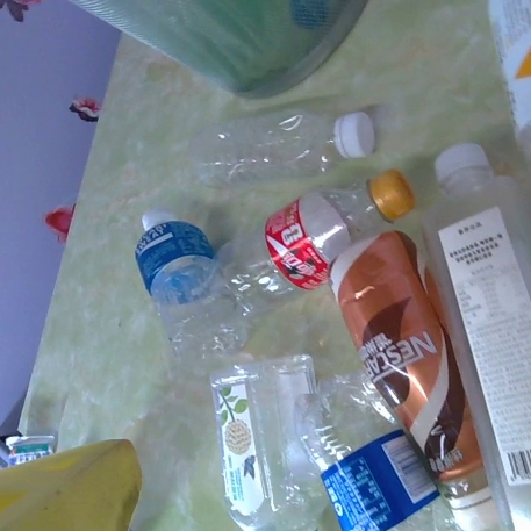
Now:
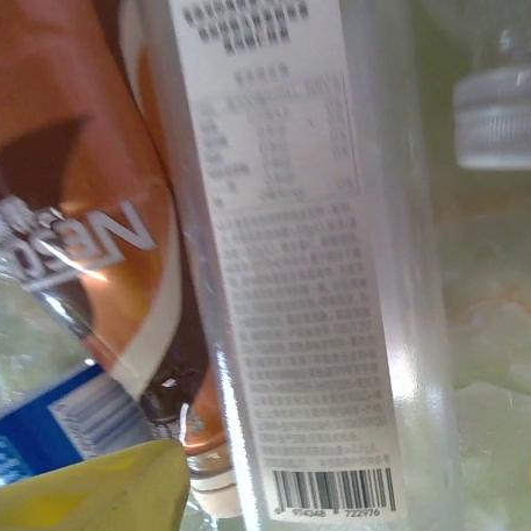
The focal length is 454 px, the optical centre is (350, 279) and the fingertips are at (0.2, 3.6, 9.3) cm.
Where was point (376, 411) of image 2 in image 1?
out of view
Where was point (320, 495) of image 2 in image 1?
out of view
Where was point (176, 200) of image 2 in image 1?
[445, 330]
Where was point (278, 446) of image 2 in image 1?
[508, 438]
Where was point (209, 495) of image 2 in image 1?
[460, 511]
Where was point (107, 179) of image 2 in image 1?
[416, 322]
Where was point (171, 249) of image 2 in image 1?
[443, 353]
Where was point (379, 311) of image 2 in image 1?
out of view
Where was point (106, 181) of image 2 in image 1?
[416, 323]
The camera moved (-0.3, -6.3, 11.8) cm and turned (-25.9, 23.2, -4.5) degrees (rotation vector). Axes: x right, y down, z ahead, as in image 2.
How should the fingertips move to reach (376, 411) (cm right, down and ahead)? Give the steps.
Same point in image 1: out of view, so can't triangulate
Depth ≈ 9.5 cm
Right of the camera = (x - centre x) × depth / focal length = (376 - 350) × 9.5 / 454 = 0.5 cm
Down from the camera = (y - centre y) × depth / focal length = (411 - 279) × 9.5 / 454 = 2.8 cm
From the fingertips = (right, down, depth) - fingertips = (0.5, 2.8, 9.5) - (0.2, 3.6, 9.3) = (0.3, -0.8, 0.2) cm
Would the fingertips close on that exact spot? maybe
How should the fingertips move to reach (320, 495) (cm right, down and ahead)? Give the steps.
Same point in image 1: out of view, so can't triangulate
Depth ≈ 10.1 cm
Right of the camera = (x - centre x) × depth / focal length = (320 - 350) × 10.1 / 454 = -0.7 cm
Down from the camera = (y - centre y) × depth / focal length = (495 - 279) × 10.1 / 454 = 4.8 cm
From the fingertips = (right, down, depth) - fingertips = (-0.7, 4.8, 10.1) - (0.2, 3.6, 9.3) = (-0.9, 1.2, 0.8) cm
Would the fingertips close on that exact spot? maybe
